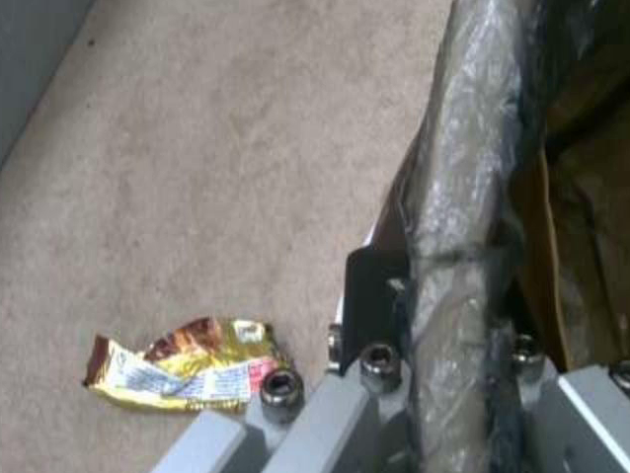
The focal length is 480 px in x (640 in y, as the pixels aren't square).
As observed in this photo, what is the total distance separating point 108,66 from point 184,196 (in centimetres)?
26.6

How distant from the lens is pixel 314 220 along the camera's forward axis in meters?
0.568

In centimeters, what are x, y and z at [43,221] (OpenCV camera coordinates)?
(-34.0, -1.3, 65.0)

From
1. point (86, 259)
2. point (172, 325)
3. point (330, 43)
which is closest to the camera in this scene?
point (172, 325)

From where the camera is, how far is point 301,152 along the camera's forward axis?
2.035ft

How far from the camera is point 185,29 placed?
788 millimetres

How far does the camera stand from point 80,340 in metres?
0.556

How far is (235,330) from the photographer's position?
1.589ft

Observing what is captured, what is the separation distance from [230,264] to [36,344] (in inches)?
8.74

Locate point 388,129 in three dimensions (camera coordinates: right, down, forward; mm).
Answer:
(93, -99, 611)

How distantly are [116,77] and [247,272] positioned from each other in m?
0.367

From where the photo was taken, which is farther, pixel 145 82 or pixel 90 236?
pixel 145 82

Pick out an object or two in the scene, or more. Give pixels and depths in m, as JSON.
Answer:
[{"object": "gold-brown wrapper", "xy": [190, 365], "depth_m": 0.493}]

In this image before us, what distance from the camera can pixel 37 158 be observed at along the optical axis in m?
0.707

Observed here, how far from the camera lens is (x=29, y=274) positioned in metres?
0.613

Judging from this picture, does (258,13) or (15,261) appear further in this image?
(258,13)

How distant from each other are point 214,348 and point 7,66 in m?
0.450

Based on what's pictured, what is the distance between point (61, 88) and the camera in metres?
0.772
